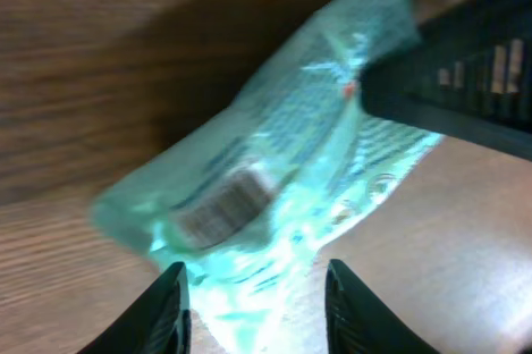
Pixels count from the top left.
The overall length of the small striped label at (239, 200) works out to 26 millimeters.
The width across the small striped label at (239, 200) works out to 13 millimeters.
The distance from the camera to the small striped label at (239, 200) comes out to 102 millimeters.
